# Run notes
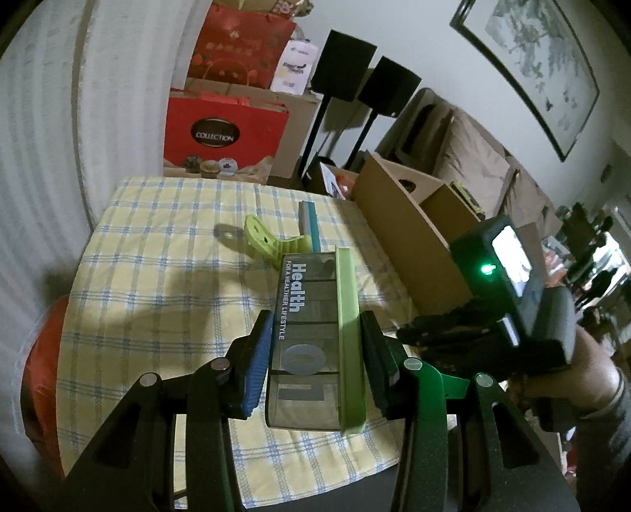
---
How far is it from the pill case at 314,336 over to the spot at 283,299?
From the pill case at 314,336 to the spot at 283,299 it is 29 millimetres.
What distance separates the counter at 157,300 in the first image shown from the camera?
The depth of the counter at 157,300 in the first image shown is 199 millimetres.
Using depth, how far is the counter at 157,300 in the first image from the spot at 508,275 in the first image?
The distance of the counter at 157,300 in the first image from the spot at 508,275 in the first image is about 284 millimetres.
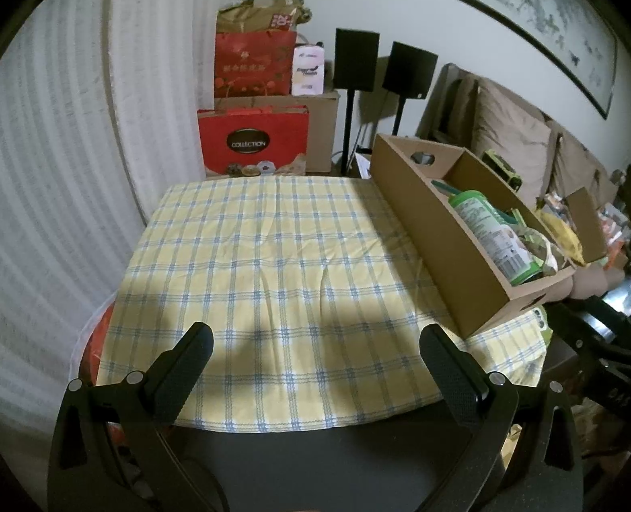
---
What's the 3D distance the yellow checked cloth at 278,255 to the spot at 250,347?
The estimated distance from the spot at 250,347 to the yellow checked cloth at 278,255 is 126 millimetres.
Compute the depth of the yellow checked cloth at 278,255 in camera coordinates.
The yellow checked cloth at 278,255 lies at roughly 314 millimetres from the camera.
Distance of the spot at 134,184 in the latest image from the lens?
Relative to the camera, the spot at 134,184 in the latest image sits at a depth of 324 millimetres.
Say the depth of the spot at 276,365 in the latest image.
The z-distance from the camera to the spot at 276,365 in the latest image is 218 millimetres.
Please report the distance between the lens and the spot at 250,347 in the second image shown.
Relative to the camera, the spot at 250,347 in the second image shown sits at a depth of 229 millimetres.
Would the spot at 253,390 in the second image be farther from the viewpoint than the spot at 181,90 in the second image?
No.
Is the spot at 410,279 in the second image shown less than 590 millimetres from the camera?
Yes.
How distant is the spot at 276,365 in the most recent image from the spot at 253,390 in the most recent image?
The vector from the spot at 253,390 in the most recent image to the spot at 276,365 in the most recent image has a length of 33 millimetres.
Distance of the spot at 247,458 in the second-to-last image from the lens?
The camera is separated from the spot at 247,458 in the second-to-last image by 139 millimetres.
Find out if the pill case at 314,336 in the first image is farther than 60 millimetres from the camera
Yes.
